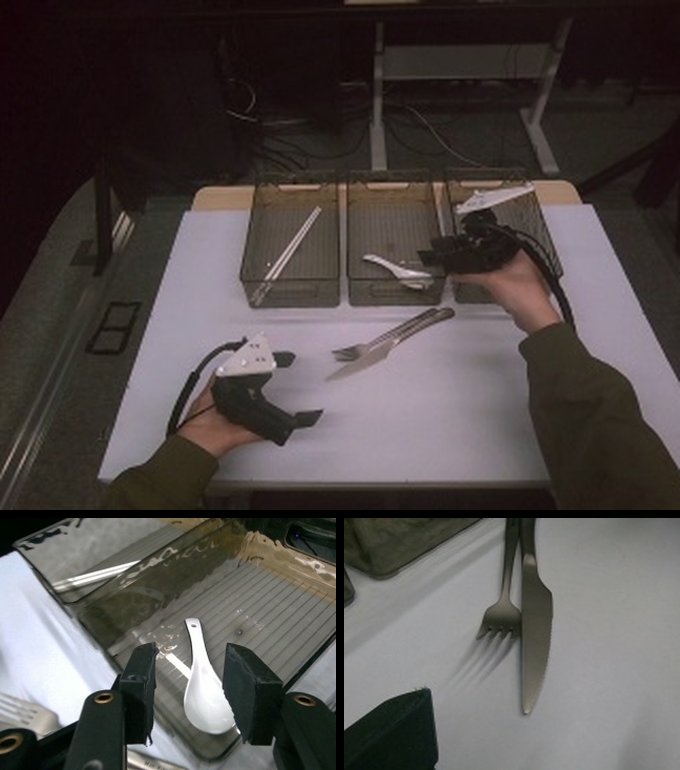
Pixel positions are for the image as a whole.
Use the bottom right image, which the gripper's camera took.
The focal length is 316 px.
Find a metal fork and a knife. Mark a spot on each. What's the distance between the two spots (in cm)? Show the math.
Metal fork: pixel (503, 598), depth ≈ 20.2 cm
Knife: pixel (535, 614), depth ≈ 19.4 cm
Difference across the image ≈ 2.4 cm
Depth difference = 20.2 − 19.4 = 0.8 cm
Total distance = √(difference across the image² + depth difference²) = √(2.4² + 0.8²) = 2.5 cm
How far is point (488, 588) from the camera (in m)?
0.210
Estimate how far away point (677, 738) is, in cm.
15.5
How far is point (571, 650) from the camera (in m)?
0.184
